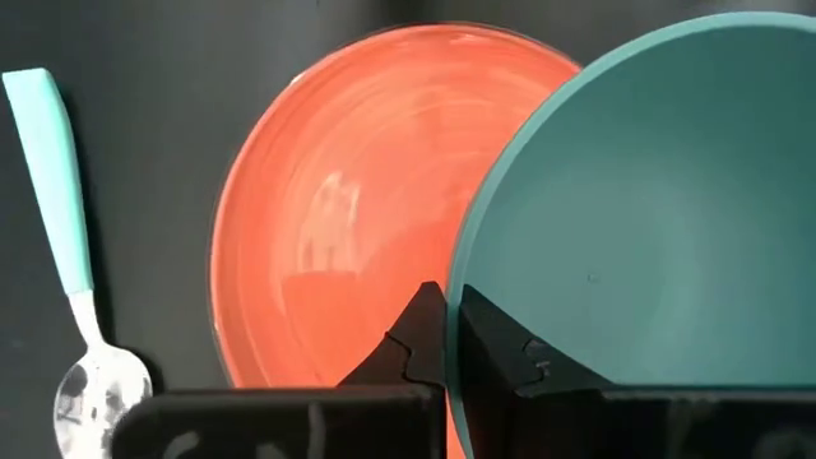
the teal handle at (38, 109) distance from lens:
0.18 m
